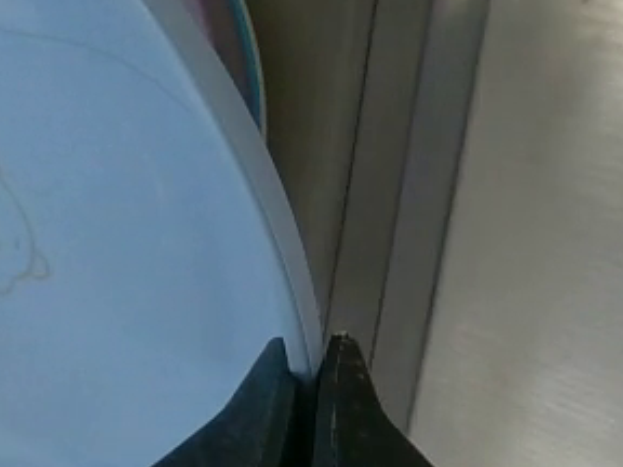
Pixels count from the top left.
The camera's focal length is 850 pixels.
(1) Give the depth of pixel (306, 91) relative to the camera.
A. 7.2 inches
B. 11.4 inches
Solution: B.
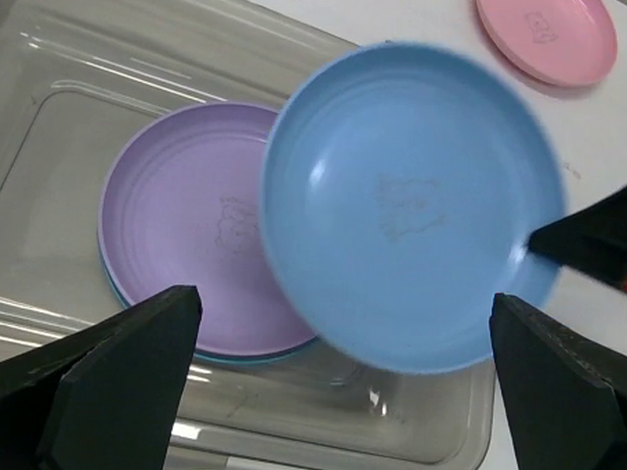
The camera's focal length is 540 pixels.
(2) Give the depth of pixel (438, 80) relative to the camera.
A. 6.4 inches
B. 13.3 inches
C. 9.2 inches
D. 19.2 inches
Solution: B.
